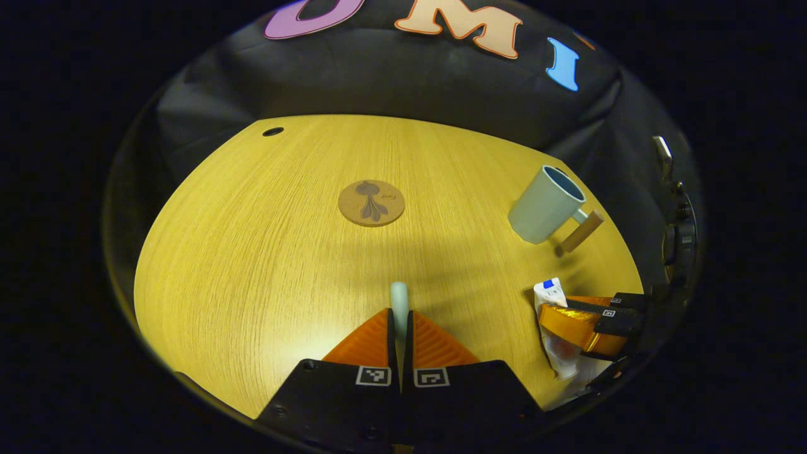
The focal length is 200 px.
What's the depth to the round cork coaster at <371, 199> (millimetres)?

238 millimetres

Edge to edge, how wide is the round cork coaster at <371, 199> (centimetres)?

7.8 centimetres

